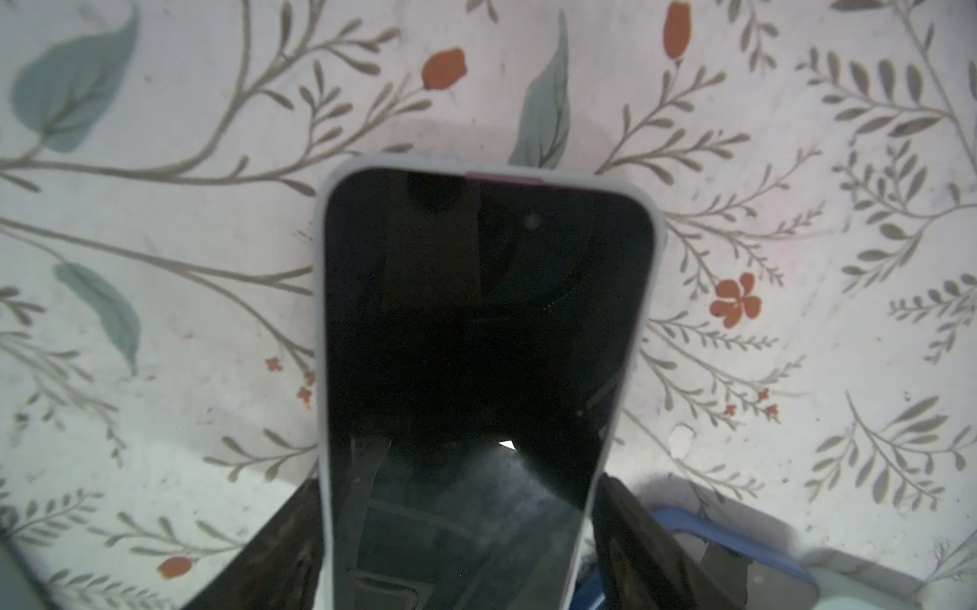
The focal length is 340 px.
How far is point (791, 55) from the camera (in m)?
0.076
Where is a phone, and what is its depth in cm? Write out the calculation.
Location: (483, 272)
Endpoints: (318, 382), (624, 382)
Size in the image = 624 - 318 = 306 px
Physical size ≈ 7.6 cm
Depth = focal length * physical size / size in the image = 340 * 7.6 / 306 = 8.4 cm
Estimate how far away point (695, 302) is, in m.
0.091
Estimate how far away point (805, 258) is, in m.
0.090
